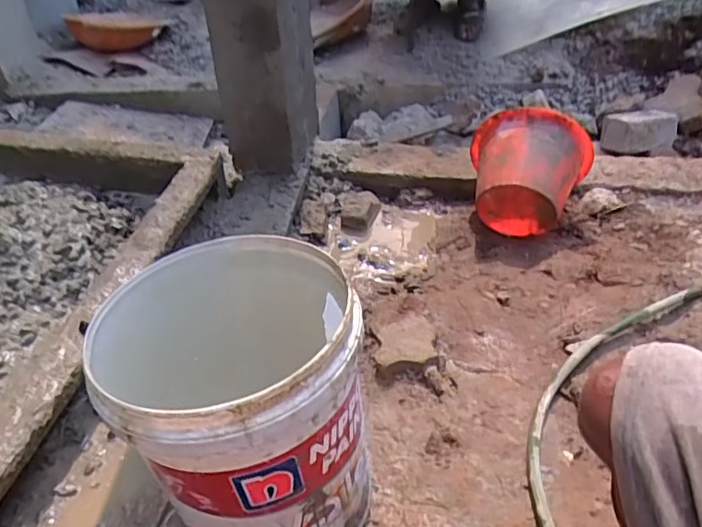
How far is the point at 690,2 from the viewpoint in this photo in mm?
2193

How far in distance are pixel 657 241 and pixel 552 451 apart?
69.2 centimetres

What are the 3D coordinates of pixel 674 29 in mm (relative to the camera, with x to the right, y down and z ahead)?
(1215, -879, 2111)

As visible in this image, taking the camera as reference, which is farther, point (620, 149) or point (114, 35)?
point (114, 35)

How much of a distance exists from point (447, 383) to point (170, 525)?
1.550 feet

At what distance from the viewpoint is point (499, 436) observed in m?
0.851

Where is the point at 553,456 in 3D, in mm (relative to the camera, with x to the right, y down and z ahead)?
(296, 281, 821)

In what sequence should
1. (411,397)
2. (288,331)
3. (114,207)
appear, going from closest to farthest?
(288,331) < (411,397) < (114,207)

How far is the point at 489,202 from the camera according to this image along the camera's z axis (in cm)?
128.8

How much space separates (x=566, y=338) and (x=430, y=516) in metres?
0.415

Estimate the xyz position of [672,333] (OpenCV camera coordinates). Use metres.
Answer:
(0.578, 0.125, 1.009)

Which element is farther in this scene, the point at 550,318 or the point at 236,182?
the point at 236,182

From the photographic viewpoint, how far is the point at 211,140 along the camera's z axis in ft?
6.358

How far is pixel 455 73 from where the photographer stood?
2.120 m

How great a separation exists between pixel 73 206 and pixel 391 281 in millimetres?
757

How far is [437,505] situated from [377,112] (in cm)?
145.0

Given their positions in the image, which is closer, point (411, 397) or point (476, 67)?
point (411, 397)

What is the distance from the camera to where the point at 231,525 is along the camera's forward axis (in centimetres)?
64.0

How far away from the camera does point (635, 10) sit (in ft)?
7.601

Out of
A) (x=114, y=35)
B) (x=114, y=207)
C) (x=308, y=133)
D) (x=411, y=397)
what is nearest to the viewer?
(x=411, y=397)

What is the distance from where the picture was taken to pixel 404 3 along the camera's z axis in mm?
2309

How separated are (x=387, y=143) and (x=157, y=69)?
42.28 inches

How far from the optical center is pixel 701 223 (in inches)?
52.30
